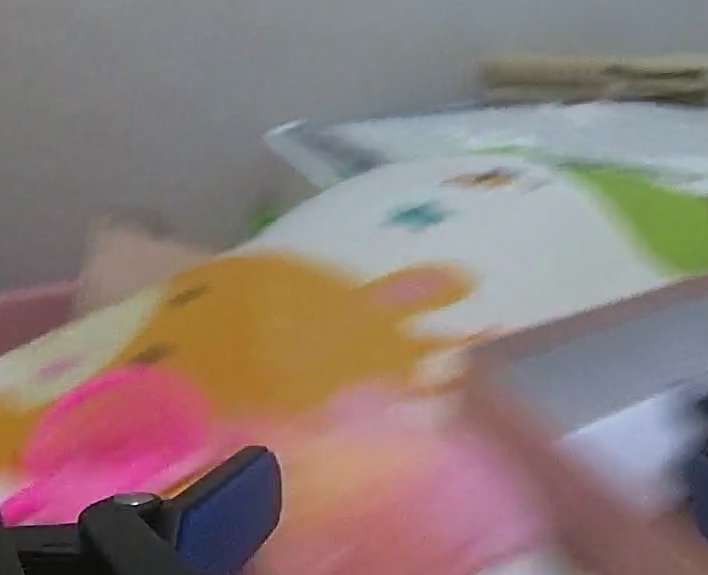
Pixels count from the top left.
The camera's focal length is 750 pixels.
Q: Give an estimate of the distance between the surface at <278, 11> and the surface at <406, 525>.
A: About 107.2 centimetres, straight-line.
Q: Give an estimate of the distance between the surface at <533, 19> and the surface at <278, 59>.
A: About 46.3 centimetres, straight-line.
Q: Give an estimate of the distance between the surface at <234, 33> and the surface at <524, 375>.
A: About 96.0 centimetres, straight-line.
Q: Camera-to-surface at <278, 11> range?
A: Looks like 113.2 centimetres.
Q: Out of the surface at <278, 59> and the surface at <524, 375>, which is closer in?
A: The nearer one is the surface at <524, 375>.
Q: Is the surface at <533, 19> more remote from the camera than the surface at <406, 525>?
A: Yes.
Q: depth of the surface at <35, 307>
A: 102.5 centimetres.
